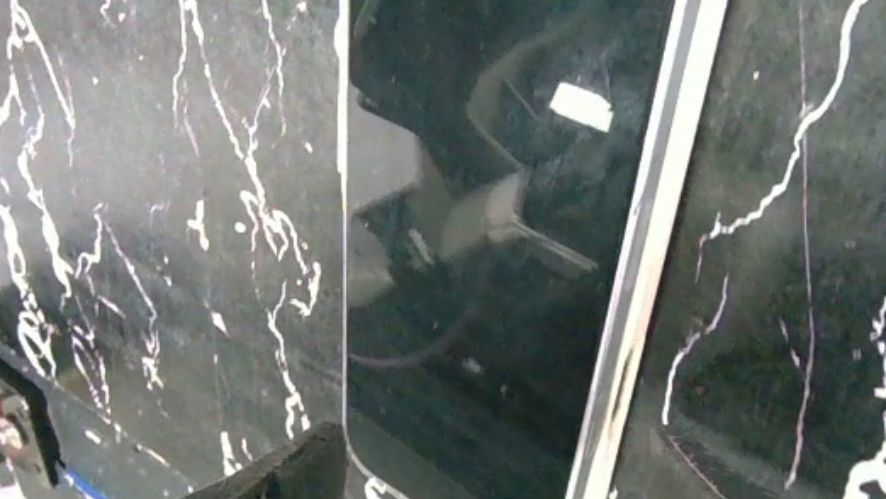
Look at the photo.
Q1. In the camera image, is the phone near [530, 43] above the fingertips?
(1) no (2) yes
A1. 2

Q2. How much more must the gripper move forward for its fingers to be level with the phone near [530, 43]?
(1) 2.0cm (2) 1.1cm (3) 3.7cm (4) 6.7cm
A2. 3

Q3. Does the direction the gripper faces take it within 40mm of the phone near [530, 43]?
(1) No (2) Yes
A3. 1

